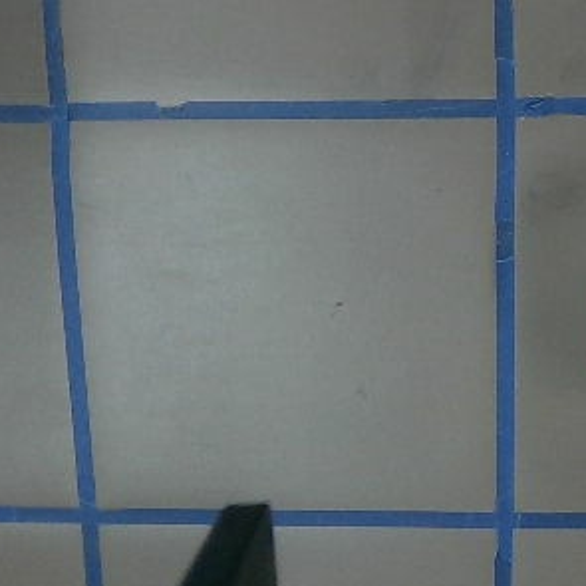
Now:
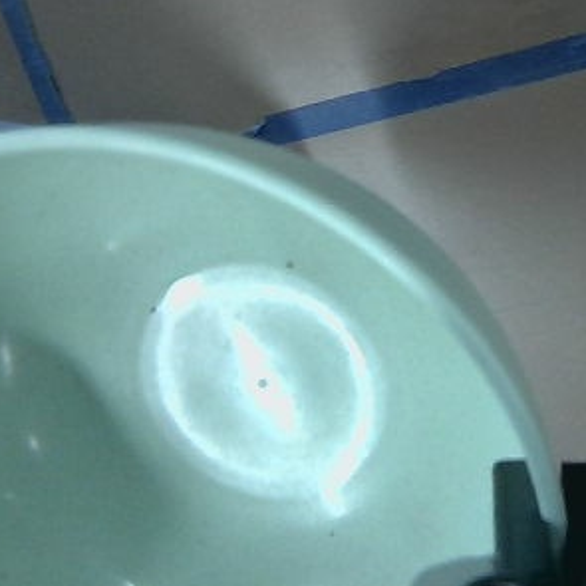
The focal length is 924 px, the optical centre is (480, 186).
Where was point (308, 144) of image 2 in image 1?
[208, 121]
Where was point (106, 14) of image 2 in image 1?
[109, 19]
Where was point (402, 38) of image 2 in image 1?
[278, 77]
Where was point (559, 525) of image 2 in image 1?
on the gripper
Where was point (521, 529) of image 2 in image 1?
on the gripper
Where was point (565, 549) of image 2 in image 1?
on the gripper
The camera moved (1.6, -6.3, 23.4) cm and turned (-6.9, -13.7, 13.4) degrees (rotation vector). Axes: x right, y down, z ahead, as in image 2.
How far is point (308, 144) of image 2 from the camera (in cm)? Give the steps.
Match in image 1: (208, 121)
Lens distortion: small
With the camera's turn undone = (208, 121) rotated by (6.9, 13.7, -13.4) degrees = (413, 51)
Parallax in x = 413 - 308 = 105 px
Pixels from centre = 413 - 480 = -67 px
Depth = (focal length * move right - pixels from centre * move ahead) / parallax = (924 * 1.6 - (-67) * 23.4) / 105 = (1478.4 - (-1567.8)) / 105 = 3046.2 / 105 = 29.0 cm
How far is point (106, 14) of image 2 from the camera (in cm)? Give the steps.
Match in image 1: (109, 19)
Lens distortion: small
With the camera's turn undone = (109, 19) rotated by (6.9, 13.7, -13.4) degrees = (301, -20)
Parallax in x = 301 - 106 = 195 px
Pixels from centre = 301 - 480 = -179 px
Depth = (focal length * move right - pixels from centre * move ahead) / parallax = (924 * 1.6 - (-179) * 23.4) / 195 = (1478.4 - (-4188.6)) / 195 = 5667 / 195 = 29.1 cm
